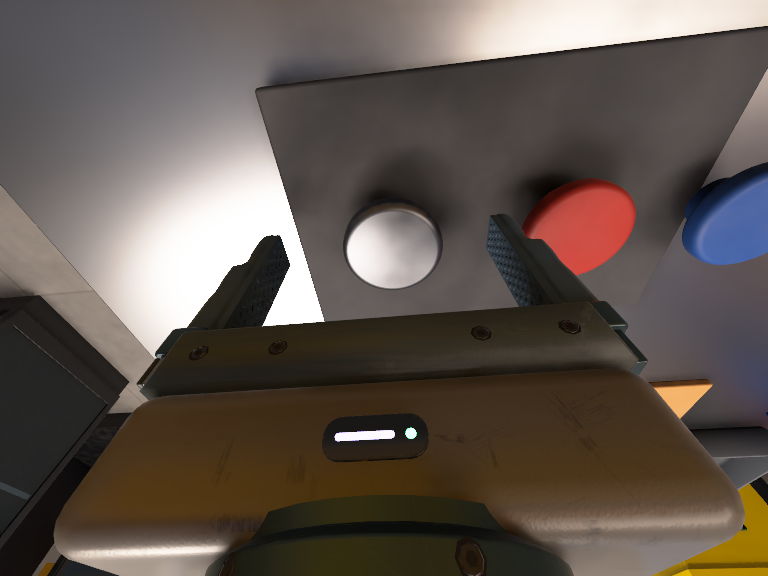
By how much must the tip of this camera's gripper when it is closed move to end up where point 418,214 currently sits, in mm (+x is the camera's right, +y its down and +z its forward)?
(17, -12, -13)

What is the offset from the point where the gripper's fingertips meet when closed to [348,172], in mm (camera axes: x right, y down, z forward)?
(-20, -38, 1)

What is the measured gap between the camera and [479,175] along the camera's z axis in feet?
0.539

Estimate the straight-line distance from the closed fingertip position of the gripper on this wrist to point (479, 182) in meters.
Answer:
0.064

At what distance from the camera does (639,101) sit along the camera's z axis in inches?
5.64

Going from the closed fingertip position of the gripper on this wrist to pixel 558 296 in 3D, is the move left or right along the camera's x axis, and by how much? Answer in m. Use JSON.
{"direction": "right", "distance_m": 0.058}

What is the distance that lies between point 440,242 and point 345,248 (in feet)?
0.170

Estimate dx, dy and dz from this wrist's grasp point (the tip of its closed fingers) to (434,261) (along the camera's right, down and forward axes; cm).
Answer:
(2.8, 1.1, 0.4)

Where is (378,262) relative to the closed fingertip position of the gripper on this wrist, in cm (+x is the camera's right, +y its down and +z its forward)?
(-0.3, 1.1, 0.4)

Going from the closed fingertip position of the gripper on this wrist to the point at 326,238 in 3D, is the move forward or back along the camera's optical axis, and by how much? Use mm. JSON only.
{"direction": "forward", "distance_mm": 26}

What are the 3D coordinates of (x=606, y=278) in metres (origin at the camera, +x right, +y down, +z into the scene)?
(0.157, -0.007, 0.208)

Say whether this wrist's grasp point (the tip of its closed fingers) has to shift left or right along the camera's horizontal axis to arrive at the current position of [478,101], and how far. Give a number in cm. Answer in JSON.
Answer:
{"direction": "right", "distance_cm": 4.6}

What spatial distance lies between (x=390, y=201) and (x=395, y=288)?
5.3 centimetres

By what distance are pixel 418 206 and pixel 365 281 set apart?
0.174 ft

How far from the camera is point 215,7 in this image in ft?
0.438

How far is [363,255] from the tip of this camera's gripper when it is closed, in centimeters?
1.4

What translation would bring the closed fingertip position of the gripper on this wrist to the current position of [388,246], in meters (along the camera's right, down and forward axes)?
(0.002, 0.003, -0.002)

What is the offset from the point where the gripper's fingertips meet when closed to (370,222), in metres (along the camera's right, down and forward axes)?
(-0.007, -0.008, -0.011)

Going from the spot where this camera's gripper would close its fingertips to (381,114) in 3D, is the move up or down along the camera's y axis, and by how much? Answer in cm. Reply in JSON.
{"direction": "up", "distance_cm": 6.1}

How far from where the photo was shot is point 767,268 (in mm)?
221
